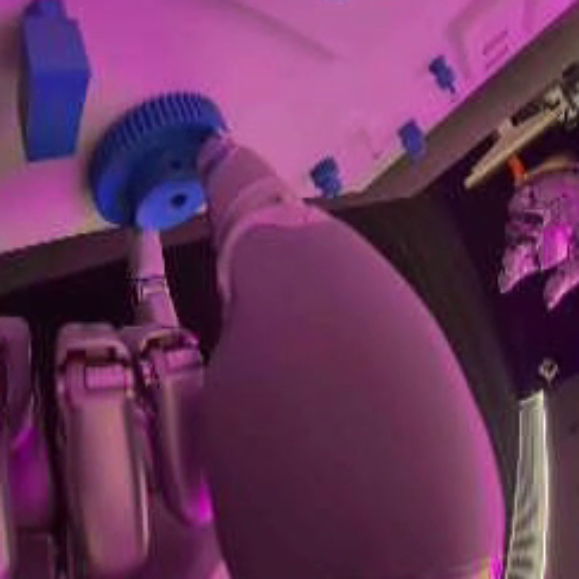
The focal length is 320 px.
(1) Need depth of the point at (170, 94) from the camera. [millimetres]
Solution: ~101mm.
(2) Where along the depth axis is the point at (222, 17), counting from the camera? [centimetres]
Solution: ~9cm.
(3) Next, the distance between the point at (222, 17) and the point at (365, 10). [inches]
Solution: ~2in.
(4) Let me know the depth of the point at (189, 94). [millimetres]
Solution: ~105mm.
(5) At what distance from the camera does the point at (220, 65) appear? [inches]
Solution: ~4in.
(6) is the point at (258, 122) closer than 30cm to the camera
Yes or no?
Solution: Yes.
